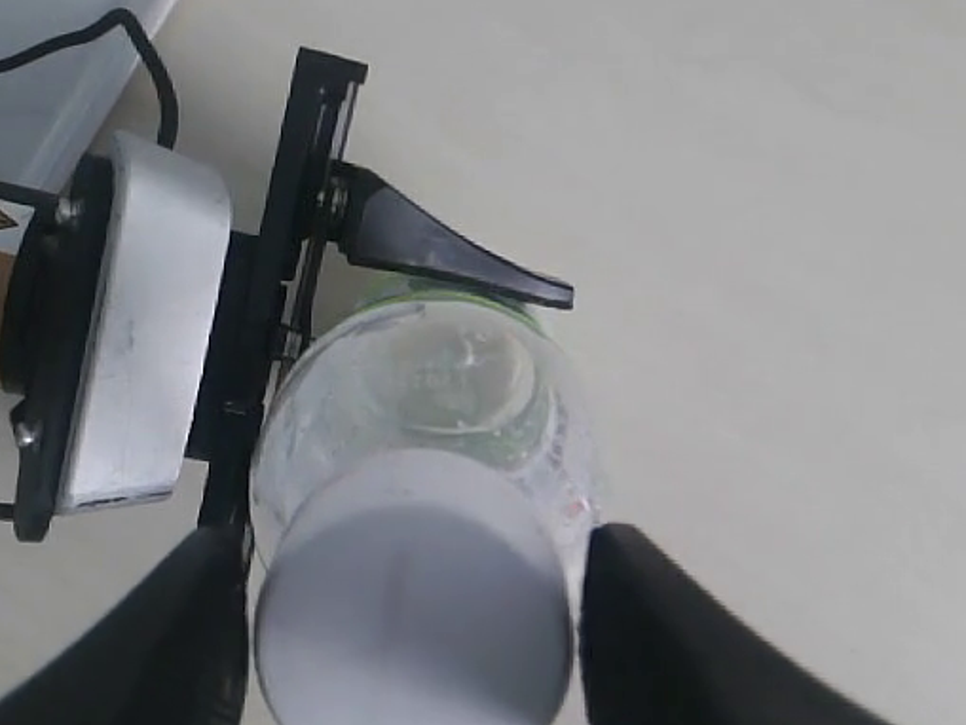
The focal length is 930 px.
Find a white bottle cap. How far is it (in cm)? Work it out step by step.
Pixel: (416, 646)
Edges: (257, 625), (572, 625)
Apparent span = 572 − 257 = 315 px
True span ≈ 3.7 cm
Depth = focal length × true span ÷ apparent span = 930 × 3.7 ÷ 315 = 10.9 cm
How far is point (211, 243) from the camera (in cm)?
18.5
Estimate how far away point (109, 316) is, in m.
0.179
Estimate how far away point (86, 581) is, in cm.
34.5
